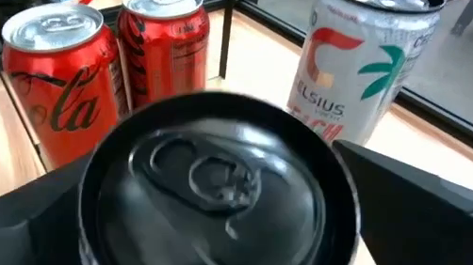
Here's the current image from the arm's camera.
Question: In a left-right flipped copy of this picture, which side would the black lid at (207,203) be on relative to the silver can at (374,11), left or right?
[a] right [b] left
Answer: [a]

Question: Is the list [the red can at (60,49), the black lid] already sorted by image x from largest to smallest, with x growing rightward?
[a] yes [b] no
Answer: [b]

Question: If the silver can at (374,11) got shoved away from the red can at (60,49), would it move to the right from the camera's view?
[a] no [b] yes
Answer: [b]

Question: If a photographer sorted just the black lid and the silver can at (374,11) into near and far layers, would the black lid go in the foreground or the background?
[a] the foreground [b] the background
Answer: [a]

Question: Is it true that the black lid is closer to the camera than the red can at (60,49)?
[a] no [b] yes
Answer: [b]

